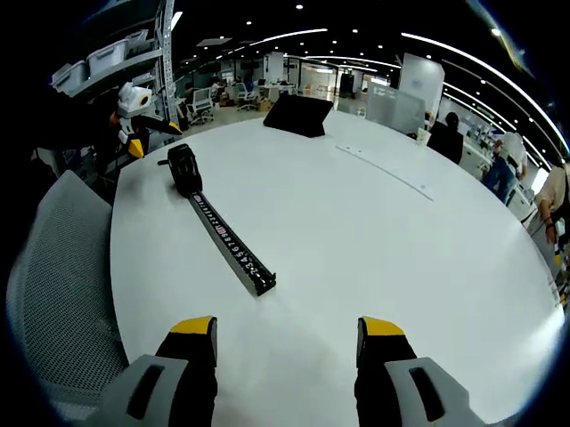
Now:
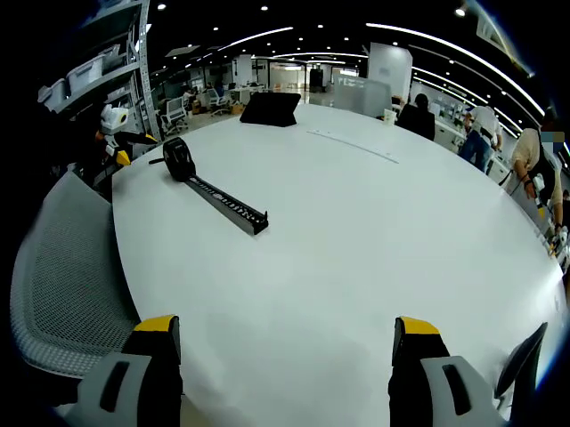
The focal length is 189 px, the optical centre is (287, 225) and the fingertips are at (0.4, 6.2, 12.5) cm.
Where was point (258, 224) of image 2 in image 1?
[262, 286]
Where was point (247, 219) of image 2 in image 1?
[250, 275]
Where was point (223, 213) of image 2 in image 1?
[223, 254]
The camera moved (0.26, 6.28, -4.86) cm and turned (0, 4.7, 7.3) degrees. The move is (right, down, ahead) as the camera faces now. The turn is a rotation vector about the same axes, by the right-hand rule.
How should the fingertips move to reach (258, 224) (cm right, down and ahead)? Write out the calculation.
In image 1: (262, 286)
Lens distortion: small
Without the rotation = (262, 286) rotated by (0, -4.7, -7.3) degrees = (254, 290)
Shift in y = 290 - 224 = 66 px
Pixels from centre = 290 - 225 = 65 px
Depth = (focal length · move down - pixels from centre · move ahead) / shift = (189 · 6.28 - 65 · (-4.86)) / 66 = (1186.92 - (-315.9)) / 66 = 1502.82 / 66 = 22.8 cm
Right of the camera = (x - centre x) · depth / focal length = (258 - 287) · 22.8 / 189 = -3.5 cm
Down from the camera = (y - centre y) · depth / focal length = (224 - 225) · 22.8 / 189 = -0.1 cm
From the fingertips = (right, down, depth) - fingertips = (-3.5, -0.1, 22.8) - (0.4, 6.2, 12.5) = (-3.9, -6.3, 10.3) cm
Between the fingers? no
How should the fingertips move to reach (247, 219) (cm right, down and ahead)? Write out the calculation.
In image 1: (250, 275)
Lens distortion: small
Without the rotation = (250, 275) rotated by (0, -4.7, -7.3) degrees = (240, 281)
Shift in y = 281 - 219 = 62 px
Pixels from centre = 281 - 225 = 56 px
Depth = (focal length · move down - pixels from centre · move ahead) / shift = (189 · 6.28 - 56 · (-4.86)) / 62 = (1186.92 - (-272.16)) / 62 = 1459.08 / 62 = 23.5 cm
Right of the camera = (x - centre x) · depth / focal length = (247 - 287) · 23.5 / 189 = -5.0 cm
Down from the camera = (y - centre y) · depth / focal length = (219 - 225) · 23.5 / 189 = -0.7 cm
From the fingertips = (right, down, depth) - fingertips = (-5.0, -0.7, 23.5) - (0.4, 6.2, 12.5) = (-5.4, -6.9, 11.0) cm
Between the fingers? no
